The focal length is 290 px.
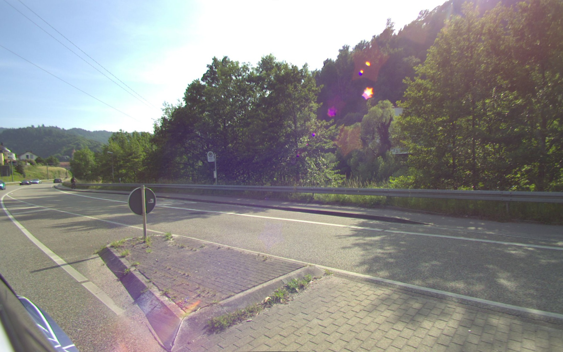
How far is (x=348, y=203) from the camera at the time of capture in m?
13.3

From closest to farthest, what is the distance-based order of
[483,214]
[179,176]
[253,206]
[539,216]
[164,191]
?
1. [539,216]
2. [483,214]
3. [253,206]
4. [164,191]
5. [179,176]

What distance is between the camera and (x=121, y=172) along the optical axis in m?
53.4

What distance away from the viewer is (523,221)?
875 cm

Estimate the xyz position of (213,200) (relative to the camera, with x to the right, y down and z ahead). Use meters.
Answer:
(-4.19, 1.64, 19.13)

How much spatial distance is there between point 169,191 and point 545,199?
25.0 metres

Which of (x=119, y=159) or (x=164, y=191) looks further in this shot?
(x=119, y=159)

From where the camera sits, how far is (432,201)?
35.8 feet

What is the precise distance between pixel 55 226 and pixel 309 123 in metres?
14.4

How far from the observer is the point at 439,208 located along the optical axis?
10.7 m

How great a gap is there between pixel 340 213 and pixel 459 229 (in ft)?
14.3

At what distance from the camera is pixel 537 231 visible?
763 cm

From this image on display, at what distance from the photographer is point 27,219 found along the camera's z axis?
1149 cm

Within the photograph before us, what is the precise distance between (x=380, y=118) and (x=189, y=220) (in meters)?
45.7

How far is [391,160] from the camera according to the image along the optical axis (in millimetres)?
44049

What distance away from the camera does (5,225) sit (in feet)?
32.5

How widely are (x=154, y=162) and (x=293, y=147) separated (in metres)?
22.6

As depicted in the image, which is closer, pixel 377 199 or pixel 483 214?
pixel 483 214

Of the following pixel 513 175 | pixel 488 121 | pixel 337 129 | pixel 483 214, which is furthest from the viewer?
pixel 337 129

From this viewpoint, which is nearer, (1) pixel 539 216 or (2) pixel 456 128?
(1) pixel 539 216

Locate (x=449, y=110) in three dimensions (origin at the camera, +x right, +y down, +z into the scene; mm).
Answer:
(7343, -2668, 12427)

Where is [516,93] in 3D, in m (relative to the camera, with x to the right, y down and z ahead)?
(9.14, -3.03, 11.17)

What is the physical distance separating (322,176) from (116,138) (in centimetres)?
5507
